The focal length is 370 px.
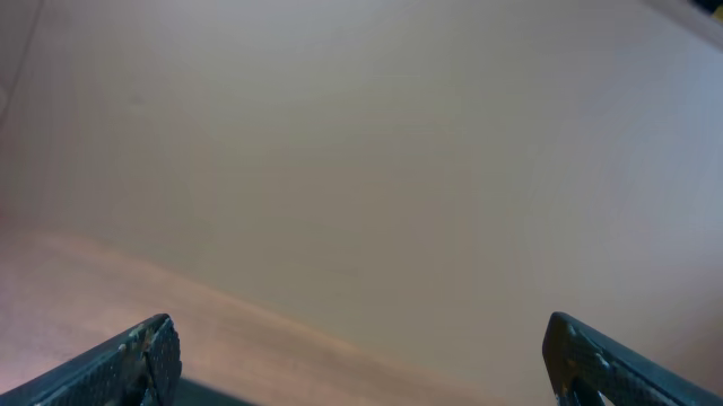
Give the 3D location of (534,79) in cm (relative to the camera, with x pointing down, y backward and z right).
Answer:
(-20.5, -59.7, 28.3)

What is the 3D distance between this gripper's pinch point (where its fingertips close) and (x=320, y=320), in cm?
59.0

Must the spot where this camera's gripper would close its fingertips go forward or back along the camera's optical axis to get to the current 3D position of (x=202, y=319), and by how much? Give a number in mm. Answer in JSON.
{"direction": "forward", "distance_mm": 443}

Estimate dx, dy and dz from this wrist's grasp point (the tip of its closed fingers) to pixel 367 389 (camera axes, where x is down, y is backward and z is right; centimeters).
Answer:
(24.6, -45.4, 0.9)

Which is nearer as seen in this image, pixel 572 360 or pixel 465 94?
pixel 572 360

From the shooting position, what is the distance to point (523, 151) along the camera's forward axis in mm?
618

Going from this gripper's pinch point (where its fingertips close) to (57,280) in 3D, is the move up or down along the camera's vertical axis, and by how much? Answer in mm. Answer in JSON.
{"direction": "down", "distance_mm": 68}

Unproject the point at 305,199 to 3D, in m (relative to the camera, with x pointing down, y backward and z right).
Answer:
(-0.009, -0.613, -0.094)

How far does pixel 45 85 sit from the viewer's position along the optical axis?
1.833 ft

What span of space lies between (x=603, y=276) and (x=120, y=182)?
0.859 metres

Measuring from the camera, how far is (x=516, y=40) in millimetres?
584

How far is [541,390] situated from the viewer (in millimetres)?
706

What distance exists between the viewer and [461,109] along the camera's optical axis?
0.600 metres

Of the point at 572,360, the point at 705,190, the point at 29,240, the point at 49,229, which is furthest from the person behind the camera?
the point at 705,190

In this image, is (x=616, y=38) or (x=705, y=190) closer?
(x=616, y=38)

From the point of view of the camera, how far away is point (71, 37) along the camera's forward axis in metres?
0.549

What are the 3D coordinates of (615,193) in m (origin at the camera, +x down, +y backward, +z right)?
(-0.019, -0.641, 0.446)

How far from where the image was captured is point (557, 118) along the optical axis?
61.1 centimetres

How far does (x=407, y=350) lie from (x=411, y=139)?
15.05 inches

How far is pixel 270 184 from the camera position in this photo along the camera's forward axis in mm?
606

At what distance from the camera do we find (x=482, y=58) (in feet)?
1.925

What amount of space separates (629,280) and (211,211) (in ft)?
2.495

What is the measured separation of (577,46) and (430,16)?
0.247 metres

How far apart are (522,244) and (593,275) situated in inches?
6.09

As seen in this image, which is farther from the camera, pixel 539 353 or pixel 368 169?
pixel 539 353

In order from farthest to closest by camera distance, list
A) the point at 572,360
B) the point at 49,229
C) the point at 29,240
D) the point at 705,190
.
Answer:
the point at 705,190 > the point at 49,229 > the point at 29,240 > the point at 572,360

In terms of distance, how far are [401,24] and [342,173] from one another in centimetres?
25.2
